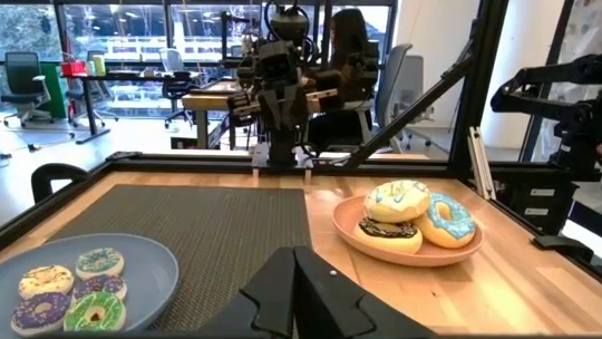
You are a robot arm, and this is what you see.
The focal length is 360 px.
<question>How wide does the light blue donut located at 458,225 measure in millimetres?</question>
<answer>61 millimeters.</answer>
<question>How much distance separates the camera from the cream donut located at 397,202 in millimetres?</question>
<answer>445 millimeters.</answer>
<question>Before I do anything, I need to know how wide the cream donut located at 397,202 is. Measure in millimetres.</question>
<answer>78 millimeters.</answer>
